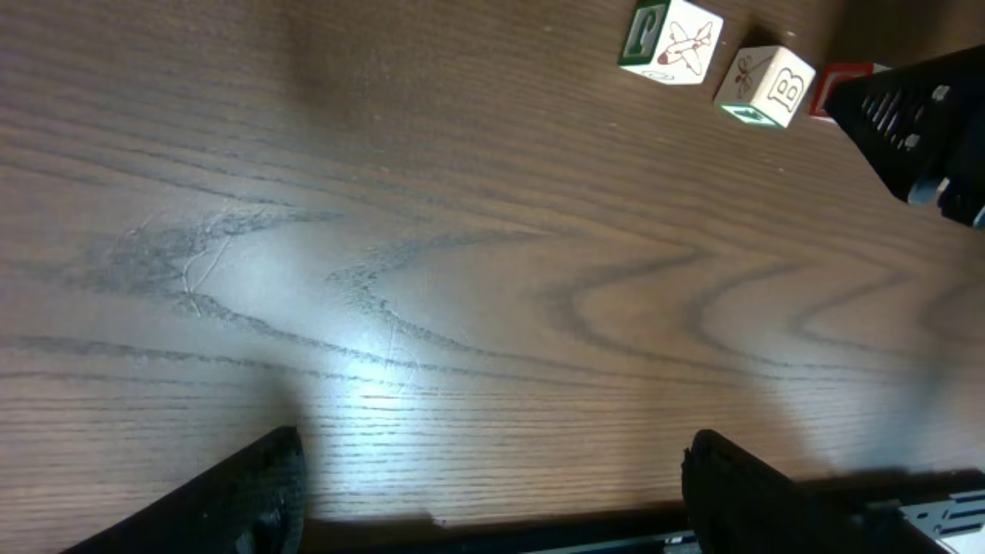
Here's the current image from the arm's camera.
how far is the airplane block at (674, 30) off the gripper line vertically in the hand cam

0.074 m up.

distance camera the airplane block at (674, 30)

0.221 m.

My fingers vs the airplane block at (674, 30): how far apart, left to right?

0.080 m right.

